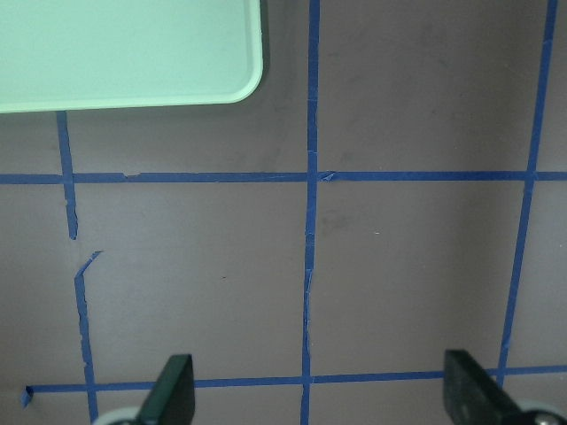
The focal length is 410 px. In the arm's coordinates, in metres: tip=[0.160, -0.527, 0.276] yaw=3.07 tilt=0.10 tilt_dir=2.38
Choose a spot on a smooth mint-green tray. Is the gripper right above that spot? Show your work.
Smooth mint-green tray: pixel (73, 53)
Spot straight below the gripper: (279, 226)
Gap right in the picture ≈ -0.185 m
Gap up in the picture ≈ 0.173 m
Picture right, in the arm's axes = (cos(yaw), sin(yaw)) = (cos(3.07), sin(3.07)) = (-0.997, 0.072)
Picture up, in the arm's axes = (-sin(yaw), cos(yaw)) = (-0.072, -0.997)
Move = gap right × picture right + gap up × picture up = -0.185 × (-0.997, 0.072) + 0.173 × (-0.072, -0.997) = (0.172, -0.186) m
New position = tip + move = (0.160, -0.527) + (0.172, -0.186) = (0.332, -0.713) m
Length of the move = √(0.172² + (-0.186)²) = 0.253 m
Lined up (within 0.02 m)? 0.253 ≥ 0.02, so no
